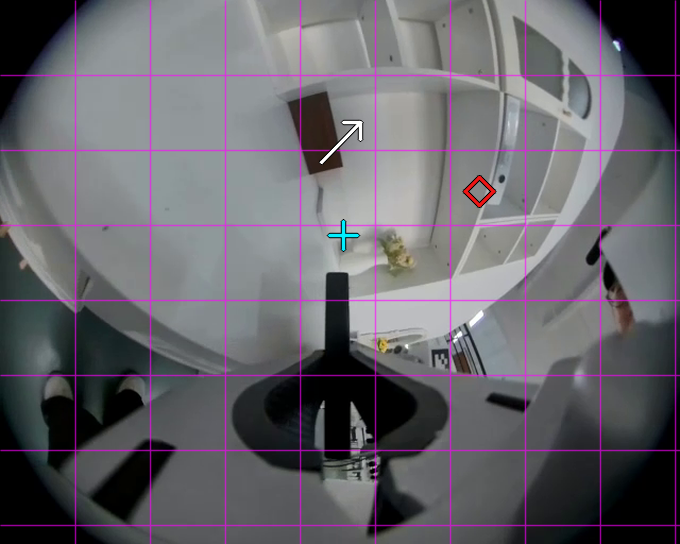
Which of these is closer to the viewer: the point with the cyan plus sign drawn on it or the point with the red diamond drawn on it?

Closer: the point with the red diamond drawn on it

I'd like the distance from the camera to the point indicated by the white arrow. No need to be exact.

Around 409 mm.

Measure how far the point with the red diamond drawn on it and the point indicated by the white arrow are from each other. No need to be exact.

roughly 435 mm

